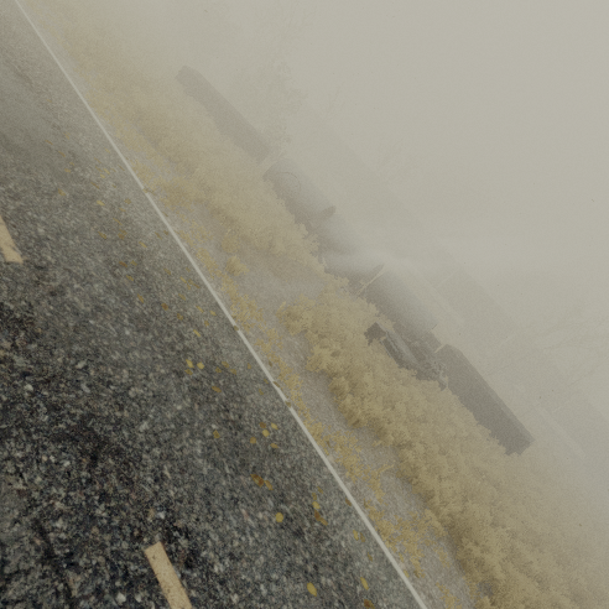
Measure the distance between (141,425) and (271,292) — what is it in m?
6.74

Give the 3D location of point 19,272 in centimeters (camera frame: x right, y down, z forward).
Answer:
(-321, -36, 468)

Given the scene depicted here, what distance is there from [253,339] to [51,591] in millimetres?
5490

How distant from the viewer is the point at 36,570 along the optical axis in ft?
9.58

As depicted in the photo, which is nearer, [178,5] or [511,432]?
[511,432]

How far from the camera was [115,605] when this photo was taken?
3088 mm

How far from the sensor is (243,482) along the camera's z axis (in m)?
4.90

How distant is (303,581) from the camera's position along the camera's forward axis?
14.8ft

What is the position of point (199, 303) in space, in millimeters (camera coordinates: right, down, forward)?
(-1859, -13, 7268)

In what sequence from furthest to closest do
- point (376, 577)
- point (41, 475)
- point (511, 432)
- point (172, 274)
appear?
point (511, 432), point (172, 274), point (376, 577), point (41, 475)

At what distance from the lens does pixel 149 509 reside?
12.5 feet

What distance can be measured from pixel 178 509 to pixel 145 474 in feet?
1.57

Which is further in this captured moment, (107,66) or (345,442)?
(107,66)

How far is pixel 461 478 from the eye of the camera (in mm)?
10806

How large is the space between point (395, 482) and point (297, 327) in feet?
13.7

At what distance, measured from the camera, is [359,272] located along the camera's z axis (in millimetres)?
19602

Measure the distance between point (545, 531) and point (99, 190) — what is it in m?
16.6

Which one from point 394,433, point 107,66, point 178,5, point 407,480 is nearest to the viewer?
point 407,480

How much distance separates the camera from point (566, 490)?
22029mm

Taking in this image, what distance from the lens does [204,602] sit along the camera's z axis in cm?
356

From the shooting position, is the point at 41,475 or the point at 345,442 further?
the point at 345,442
